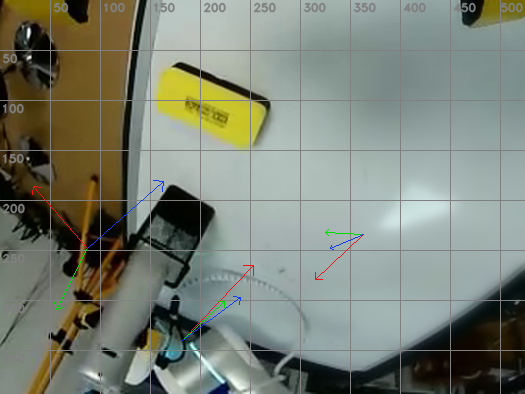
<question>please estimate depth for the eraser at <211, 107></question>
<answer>about 30.9cm</answer>
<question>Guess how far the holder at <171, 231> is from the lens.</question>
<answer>about 39.9cm</answer>
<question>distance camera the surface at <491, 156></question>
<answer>about 28.6cm</answer>
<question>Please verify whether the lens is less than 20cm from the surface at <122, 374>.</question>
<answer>no</answer>
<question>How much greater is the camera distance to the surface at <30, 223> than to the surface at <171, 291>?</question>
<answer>about 171.5cm</answer>
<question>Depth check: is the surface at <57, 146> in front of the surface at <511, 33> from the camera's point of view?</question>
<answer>no</answer>
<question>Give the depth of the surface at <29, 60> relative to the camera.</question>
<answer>about 123.6cm</answer>
